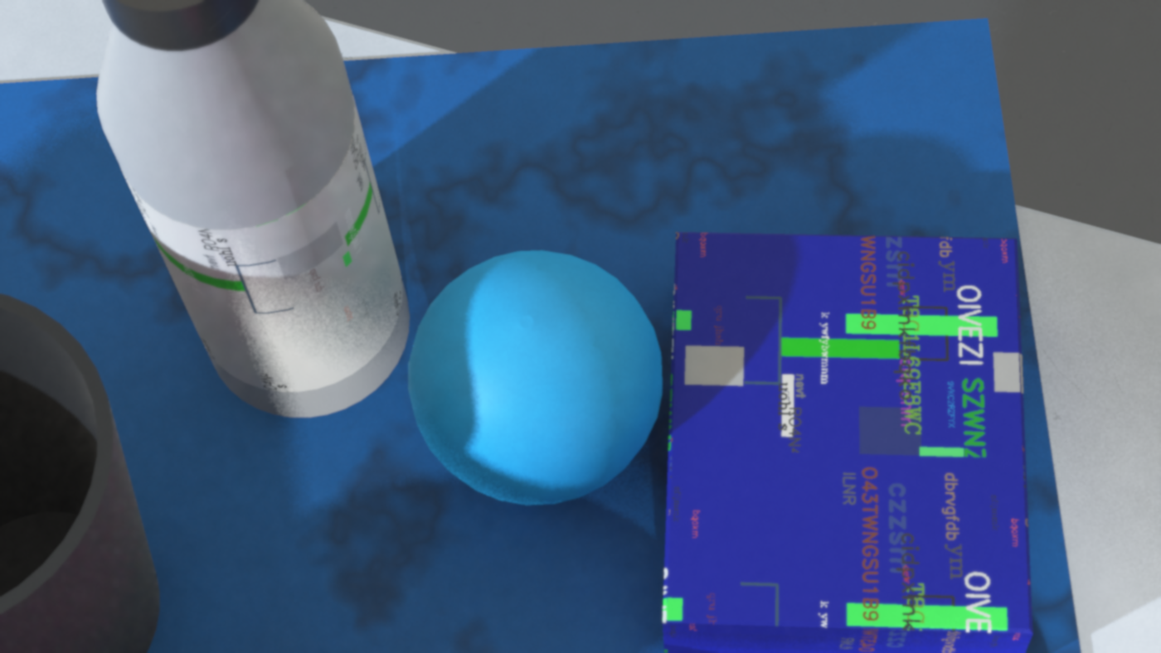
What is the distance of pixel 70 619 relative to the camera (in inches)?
17.71

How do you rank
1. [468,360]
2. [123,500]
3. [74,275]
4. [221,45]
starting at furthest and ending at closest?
[74,275], [468,360], [123,500], [221,45]

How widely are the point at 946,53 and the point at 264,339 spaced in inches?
7.53

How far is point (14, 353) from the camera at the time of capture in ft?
1.521

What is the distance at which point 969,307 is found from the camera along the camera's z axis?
1.673 ft

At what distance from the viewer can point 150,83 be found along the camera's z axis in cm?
42.2

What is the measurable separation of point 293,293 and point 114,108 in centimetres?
6.3

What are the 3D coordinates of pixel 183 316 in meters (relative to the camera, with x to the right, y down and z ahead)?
(-0.096, -0.002, 0.549)

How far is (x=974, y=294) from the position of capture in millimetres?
511

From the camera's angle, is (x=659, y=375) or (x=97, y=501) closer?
(x=97, y=501)

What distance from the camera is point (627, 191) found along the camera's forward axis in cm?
55.8

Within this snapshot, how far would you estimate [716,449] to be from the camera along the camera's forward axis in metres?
0.498

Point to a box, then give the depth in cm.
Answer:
(846, 447), 49.7 cm

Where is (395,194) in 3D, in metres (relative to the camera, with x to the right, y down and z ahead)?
(-0.046, -0.033, 0.561)

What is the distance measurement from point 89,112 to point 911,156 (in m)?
0.207

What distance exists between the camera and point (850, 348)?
0.507 meters

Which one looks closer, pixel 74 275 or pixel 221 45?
pixel 221 45

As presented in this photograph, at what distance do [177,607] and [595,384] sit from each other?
0.114 metres
